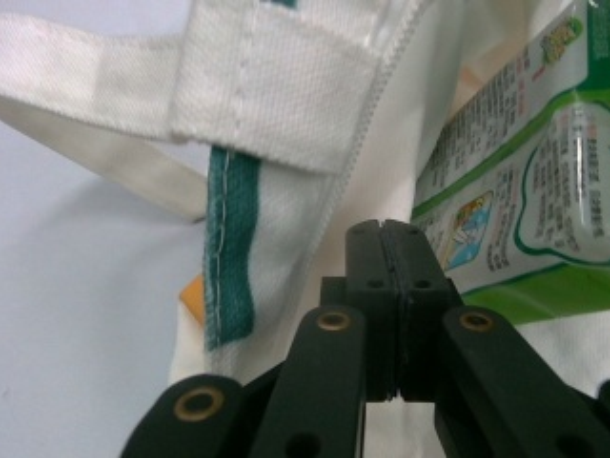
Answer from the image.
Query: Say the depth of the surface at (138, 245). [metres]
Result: Roughly 0.203 m.
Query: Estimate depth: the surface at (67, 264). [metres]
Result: Roughly 0.198 m.
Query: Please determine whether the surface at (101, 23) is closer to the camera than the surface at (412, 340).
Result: No.
